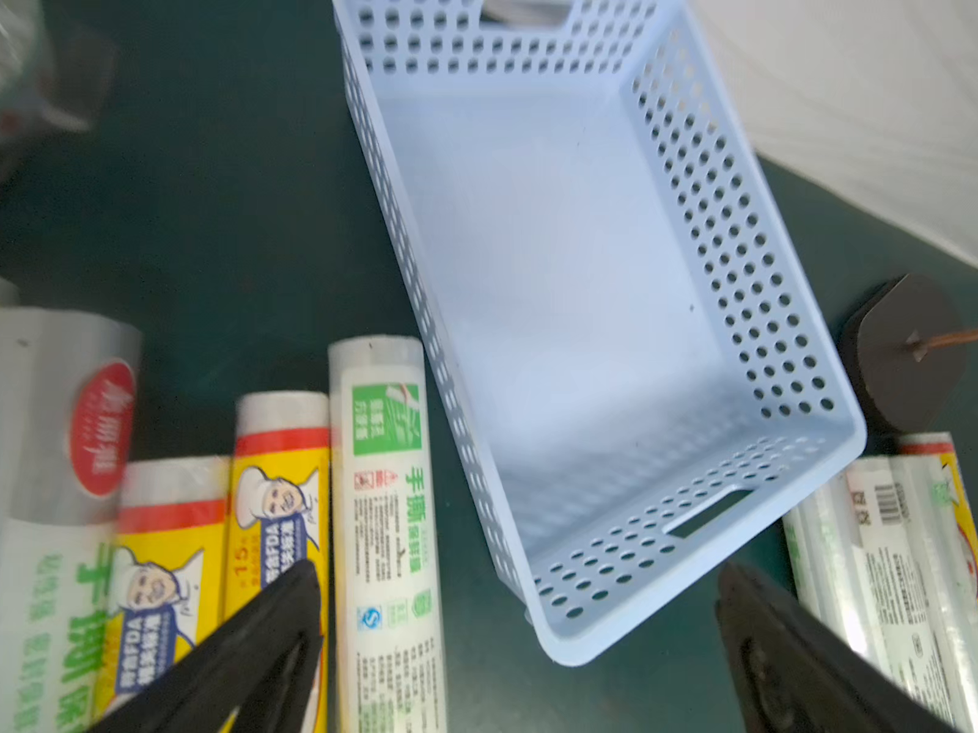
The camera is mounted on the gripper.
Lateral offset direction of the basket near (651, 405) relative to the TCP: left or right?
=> right
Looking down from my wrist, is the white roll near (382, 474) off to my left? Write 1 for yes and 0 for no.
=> 1
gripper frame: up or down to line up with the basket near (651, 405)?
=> down
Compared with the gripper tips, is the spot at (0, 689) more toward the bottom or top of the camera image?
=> bottom
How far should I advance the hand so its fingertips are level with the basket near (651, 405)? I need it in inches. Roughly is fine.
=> 7 inches
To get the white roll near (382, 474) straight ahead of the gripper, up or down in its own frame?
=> down
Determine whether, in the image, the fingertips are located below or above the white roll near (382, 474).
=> below
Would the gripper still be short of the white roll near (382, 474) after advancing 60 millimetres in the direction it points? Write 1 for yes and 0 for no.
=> 1
